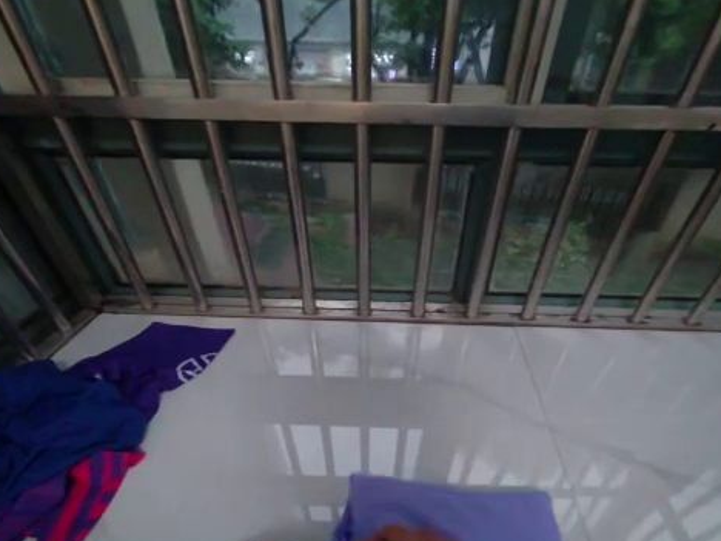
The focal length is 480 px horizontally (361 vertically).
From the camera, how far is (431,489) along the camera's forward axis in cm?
44.6

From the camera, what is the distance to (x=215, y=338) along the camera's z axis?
83.5cm

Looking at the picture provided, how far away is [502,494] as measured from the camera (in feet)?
1.469

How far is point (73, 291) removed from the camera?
0.890 metres

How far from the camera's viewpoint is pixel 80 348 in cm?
80.6

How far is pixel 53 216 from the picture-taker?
0.866 m

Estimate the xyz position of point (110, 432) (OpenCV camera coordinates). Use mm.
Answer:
(-319, 270, 576)

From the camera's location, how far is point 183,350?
791mm

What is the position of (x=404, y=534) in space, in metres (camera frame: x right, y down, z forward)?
(0.036, 0.293, 0.347)

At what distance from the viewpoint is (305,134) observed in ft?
2.444

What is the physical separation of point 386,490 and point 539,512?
0.552ft

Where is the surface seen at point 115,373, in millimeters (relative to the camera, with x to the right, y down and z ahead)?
(-373, 207, 716)

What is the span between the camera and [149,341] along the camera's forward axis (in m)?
0.811
